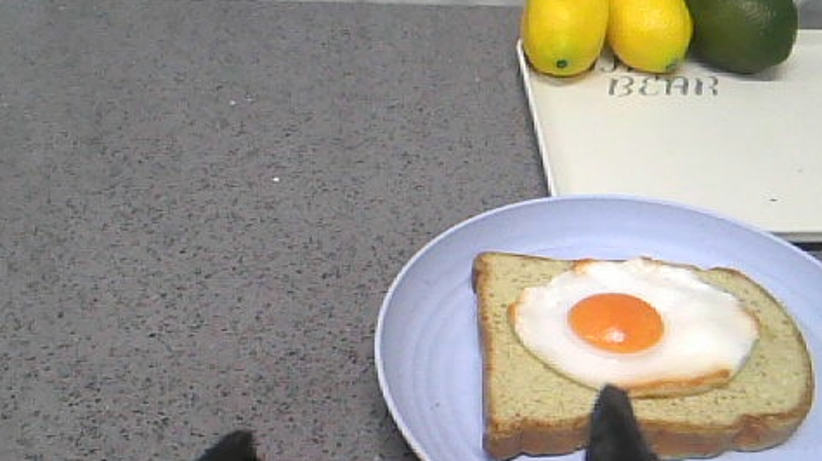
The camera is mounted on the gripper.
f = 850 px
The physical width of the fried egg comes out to 105 millimetres.
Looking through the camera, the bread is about 344 millimetres away.
